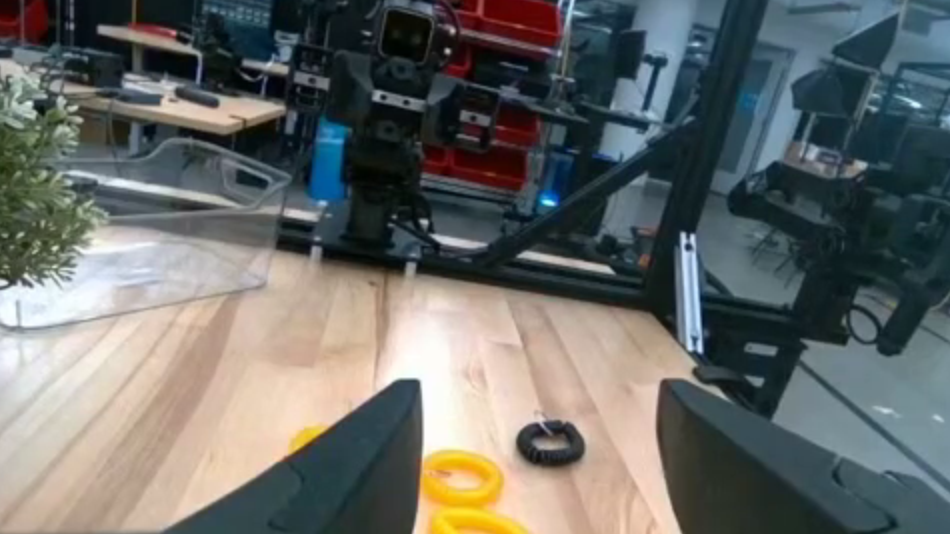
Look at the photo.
* **fingertip-to-black spring keychain lateral offset (metres; count right as positive):** 0.032
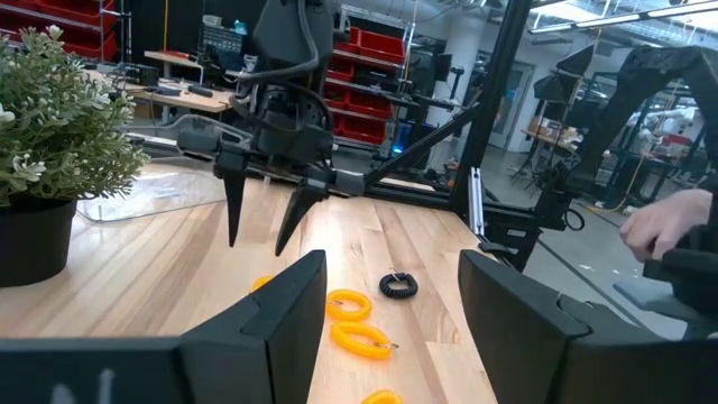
* **fingertip-to-orange spring keychain at (340, 295) lateral offset (metres; use signs: + is right):** -0.036
